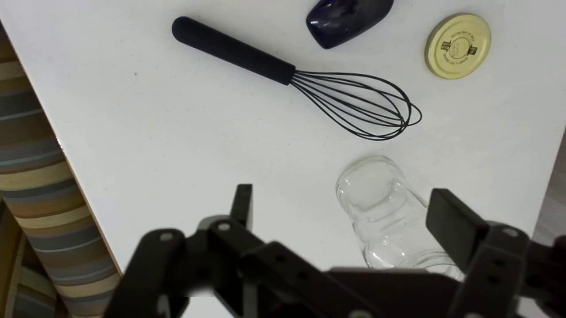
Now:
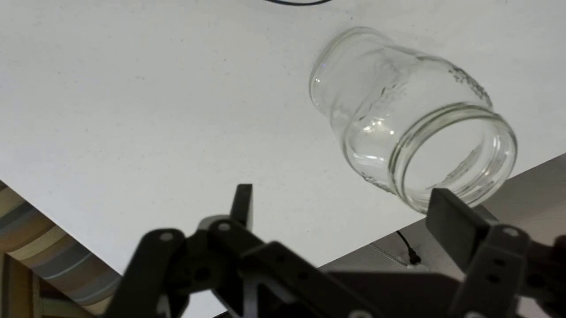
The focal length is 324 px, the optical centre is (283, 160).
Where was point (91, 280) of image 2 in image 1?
[81, 264]
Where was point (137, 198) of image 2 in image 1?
[173, 214]
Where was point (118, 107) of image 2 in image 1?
[198, 148]
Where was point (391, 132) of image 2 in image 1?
[403, 254]
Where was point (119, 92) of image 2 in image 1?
[206, 138]
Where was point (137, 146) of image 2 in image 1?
[196, 178]
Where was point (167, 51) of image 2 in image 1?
[255, 125]
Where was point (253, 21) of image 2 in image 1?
[321, 129]
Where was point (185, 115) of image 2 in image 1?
[244, 169]
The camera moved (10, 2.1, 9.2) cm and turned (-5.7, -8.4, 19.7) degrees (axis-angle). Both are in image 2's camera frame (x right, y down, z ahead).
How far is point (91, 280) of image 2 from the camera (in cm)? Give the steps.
In image 1: (81, 264)
Lens distortion: small
With the camera's turn undone = (81, 264) rotated by (5.7, 8.4, -19.7) degrees = (182, 272)
Shift in x = 182 - 91 = 91 px
Pixels from centre = 182 - 283 = -101 px
Depth = (focal length * move right - pixels from centre * move ahead) / shift = (324 * 10 - (-101) * 9.2) / 91 = (3240 - (-929.2)) / 91 = 4169.2 / 91 = 45.8 cm
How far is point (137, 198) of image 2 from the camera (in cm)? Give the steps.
In image 1: (173, 214)
Lens distortion: small
With the camera's turn undone = (173, 214) rotated by (5.7, 8.4, -19.7) degrees = (242, 205)
Shift in x = 242 - 137 = 105 px
Pixels from centre = 242 - 283 = -41 px
Depth = (focal length * move right - pixels from centre * move ahead) / shift = (324 * 10 - (-41) * 9.2) / 105 = (3240 - (-377.2)) / 105 = 3617.2 / 105 = 34.4 cm
